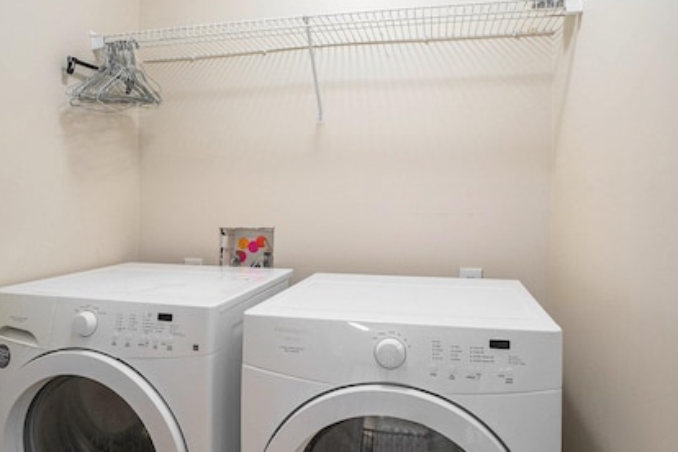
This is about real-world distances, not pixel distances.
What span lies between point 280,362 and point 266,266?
88 cm

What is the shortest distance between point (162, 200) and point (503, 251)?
147 cm

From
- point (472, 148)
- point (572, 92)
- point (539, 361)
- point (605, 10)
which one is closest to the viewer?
point (539, 361)

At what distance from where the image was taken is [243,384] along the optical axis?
102 cm

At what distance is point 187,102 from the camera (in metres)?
1.93

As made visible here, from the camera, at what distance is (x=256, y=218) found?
6.13ft

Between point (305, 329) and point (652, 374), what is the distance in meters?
0.71

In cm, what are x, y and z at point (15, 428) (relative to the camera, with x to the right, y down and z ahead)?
(-91, 57, 118)

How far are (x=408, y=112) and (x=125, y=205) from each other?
1283 mm

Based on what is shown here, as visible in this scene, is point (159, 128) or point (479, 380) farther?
point (159, 128)

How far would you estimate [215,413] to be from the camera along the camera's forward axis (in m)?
1.08

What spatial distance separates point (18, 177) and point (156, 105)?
0.62m

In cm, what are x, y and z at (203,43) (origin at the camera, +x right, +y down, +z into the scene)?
(-61, -81, 190)

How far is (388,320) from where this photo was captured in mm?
1000

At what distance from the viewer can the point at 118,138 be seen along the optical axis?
1.83 m

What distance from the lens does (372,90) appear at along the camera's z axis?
178 centimetres

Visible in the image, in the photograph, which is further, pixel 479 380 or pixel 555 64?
pixel 555 64

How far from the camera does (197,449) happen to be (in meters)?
1.06

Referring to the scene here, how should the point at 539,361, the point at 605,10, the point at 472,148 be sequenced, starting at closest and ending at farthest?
the point at 539,361, the point at 605,10, the point at 472,148

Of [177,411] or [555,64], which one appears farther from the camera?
[555,64]

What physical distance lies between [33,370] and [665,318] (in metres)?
1.47

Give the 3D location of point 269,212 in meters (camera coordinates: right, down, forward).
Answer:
(-0.30, -0.06, 1.86)

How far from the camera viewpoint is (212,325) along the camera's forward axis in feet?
3.51
